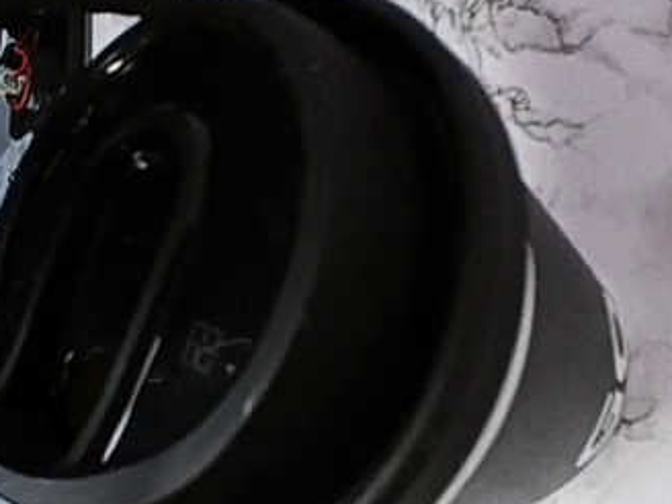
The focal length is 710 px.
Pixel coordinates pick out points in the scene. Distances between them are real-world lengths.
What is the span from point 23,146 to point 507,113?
0.304m

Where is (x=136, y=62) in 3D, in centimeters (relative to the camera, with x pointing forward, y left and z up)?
(9.9, 2.9, 2.8)

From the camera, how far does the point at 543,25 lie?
19.8 cm

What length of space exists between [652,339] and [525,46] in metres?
0.092

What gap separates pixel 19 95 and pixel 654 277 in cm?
36.9

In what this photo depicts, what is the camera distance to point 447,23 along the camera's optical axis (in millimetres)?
220

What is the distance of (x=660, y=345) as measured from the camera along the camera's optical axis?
160mm

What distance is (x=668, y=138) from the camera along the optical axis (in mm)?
169

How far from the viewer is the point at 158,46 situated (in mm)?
96

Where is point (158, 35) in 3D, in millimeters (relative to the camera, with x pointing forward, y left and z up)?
(96, 25, 31)

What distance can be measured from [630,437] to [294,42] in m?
0.130

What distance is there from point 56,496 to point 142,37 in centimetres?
6.5

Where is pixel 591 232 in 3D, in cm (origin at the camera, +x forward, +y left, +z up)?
(17.7, -6.7, 0.5)

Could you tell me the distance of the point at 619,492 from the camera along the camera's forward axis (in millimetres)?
157

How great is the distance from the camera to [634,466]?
156 mm

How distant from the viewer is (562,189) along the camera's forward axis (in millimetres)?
185

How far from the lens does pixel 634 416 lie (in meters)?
0.159

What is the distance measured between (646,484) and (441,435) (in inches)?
4.37
